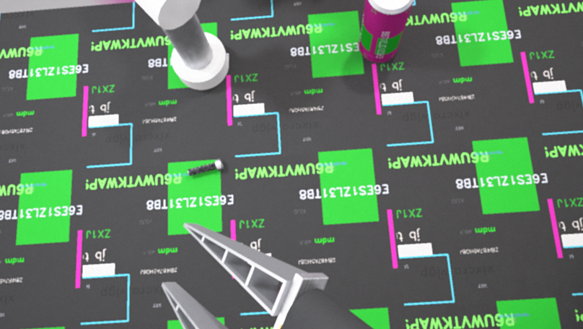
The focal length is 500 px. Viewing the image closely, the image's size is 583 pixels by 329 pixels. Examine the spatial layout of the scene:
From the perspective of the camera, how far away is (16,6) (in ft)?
5.386

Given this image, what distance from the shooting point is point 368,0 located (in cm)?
55.8

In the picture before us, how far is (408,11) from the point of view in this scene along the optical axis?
56.3 centimetres

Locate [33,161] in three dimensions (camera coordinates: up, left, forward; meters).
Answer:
(0.004, 0.345, 0.674)

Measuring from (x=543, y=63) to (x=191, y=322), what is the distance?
0.575 meters

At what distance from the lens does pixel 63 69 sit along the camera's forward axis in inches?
27.67

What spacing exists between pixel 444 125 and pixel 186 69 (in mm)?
344

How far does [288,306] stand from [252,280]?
0.031 metres

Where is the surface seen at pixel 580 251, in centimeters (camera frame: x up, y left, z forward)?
(-10.5, -34.9, 60.8)

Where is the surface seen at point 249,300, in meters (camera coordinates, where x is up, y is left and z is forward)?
(-0.166, 0.052, 0.617)

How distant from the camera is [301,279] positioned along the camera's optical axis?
0.265 metres

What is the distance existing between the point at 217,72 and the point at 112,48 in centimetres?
16.9

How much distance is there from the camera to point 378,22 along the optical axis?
57.4cm

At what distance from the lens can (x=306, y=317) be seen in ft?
0.838

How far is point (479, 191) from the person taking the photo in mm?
631

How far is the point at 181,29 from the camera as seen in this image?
1.807 ft
